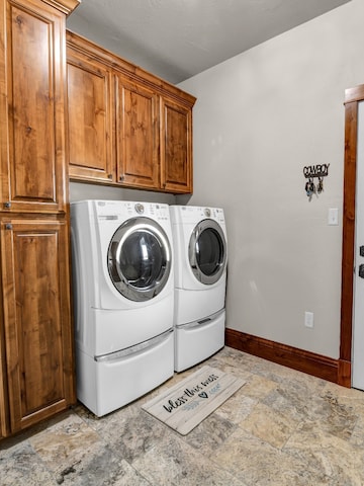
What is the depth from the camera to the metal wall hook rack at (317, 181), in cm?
210.4
